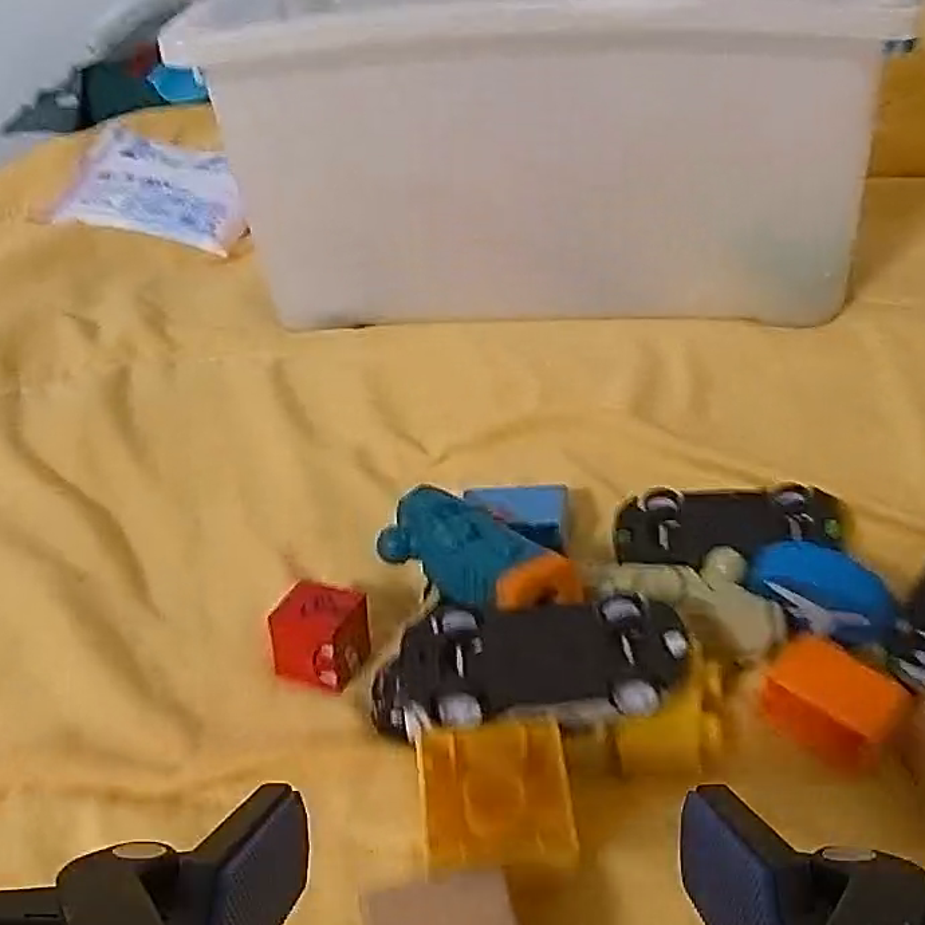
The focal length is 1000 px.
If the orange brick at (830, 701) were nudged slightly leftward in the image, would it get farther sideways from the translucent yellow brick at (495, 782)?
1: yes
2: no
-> 2
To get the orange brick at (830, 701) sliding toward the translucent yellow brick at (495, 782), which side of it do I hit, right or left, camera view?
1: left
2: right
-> 2
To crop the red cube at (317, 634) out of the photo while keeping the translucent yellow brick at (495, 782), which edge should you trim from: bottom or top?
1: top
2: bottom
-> 1
